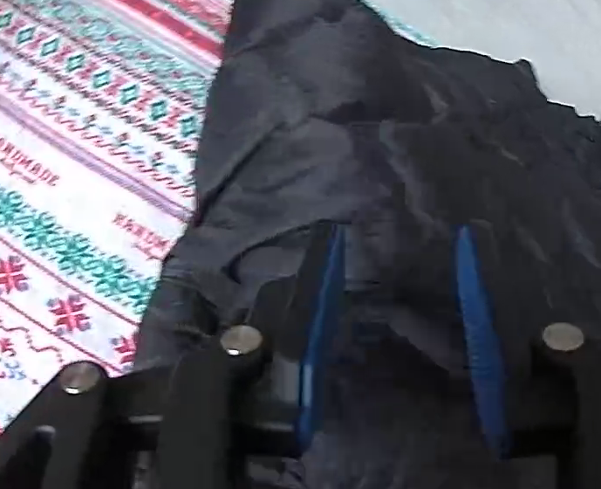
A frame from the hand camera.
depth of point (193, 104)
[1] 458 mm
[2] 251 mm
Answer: [2] 251 mm
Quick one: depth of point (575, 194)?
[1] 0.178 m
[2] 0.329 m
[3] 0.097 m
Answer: [2] 0.329 m
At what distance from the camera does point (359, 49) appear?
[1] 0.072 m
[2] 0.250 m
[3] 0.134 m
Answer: [2] 0.250 m
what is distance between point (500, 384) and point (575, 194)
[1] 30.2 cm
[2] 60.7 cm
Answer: [1] 30.2 cm
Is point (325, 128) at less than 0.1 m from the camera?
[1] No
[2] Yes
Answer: [1] No
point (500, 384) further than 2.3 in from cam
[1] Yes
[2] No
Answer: [1] Yes
